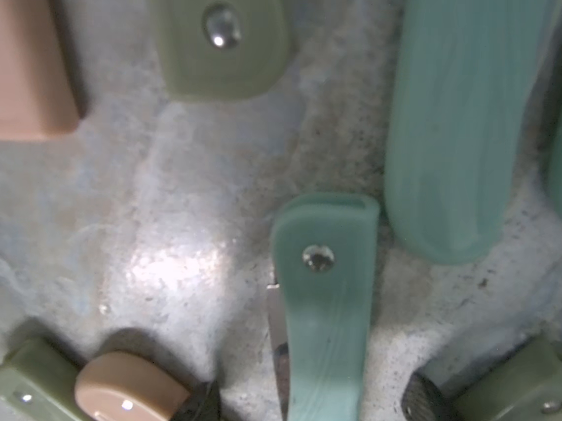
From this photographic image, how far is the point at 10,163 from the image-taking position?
76mm

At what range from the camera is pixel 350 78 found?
59mm

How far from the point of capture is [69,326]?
96 millimetres

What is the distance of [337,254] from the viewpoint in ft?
0.225

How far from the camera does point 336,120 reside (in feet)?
0.206

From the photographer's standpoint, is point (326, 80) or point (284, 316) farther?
point (284, 316)

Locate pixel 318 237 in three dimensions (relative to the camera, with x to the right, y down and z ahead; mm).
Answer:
(8, 5, 68)

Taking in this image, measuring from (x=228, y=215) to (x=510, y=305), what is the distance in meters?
0.071

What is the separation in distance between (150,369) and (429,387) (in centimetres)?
7.5

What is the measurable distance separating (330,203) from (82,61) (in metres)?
0.052

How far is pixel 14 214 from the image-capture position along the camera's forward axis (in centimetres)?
8.2

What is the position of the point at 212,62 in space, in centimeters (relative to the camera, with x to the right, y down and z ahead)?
(-1.1, -2.3, 5.5)

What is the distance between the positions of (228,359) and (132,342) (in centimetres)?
2.7

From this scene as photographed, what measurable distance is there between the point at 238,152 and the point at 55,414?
9.1cm

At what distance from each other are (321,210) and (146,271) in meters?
0.047

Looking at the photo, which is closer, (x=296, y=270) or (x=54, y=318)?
(x=296, y=270)

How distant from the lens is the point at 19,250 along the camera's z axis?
0.284 feet

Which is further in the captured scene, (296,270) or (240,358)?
(240,358)

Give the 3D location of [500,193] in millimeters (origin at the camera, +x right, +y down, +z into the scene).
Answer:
(41, -3, 59)

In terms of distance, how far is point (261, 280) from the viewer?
0.267 feet

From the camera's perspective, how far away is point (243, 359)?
92 mm
